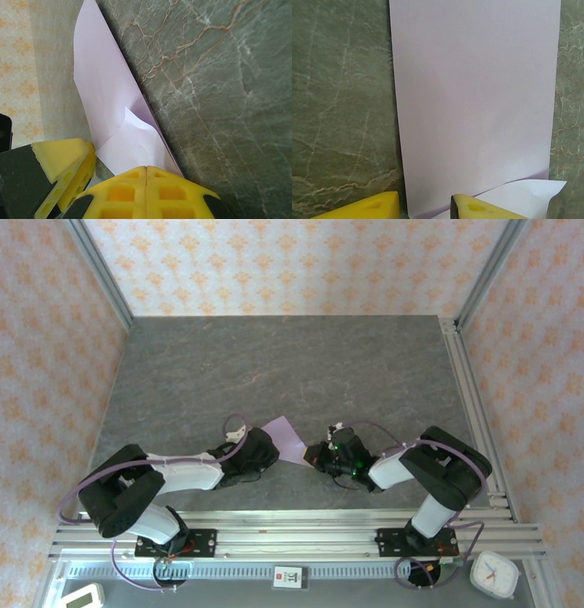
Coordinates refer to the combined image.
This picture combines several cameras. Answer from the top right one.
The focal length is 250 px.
[request] Measure how far the sheet at (474, 76) is from the gripper's fingertips.
[reply] That's about 57 millimetres.
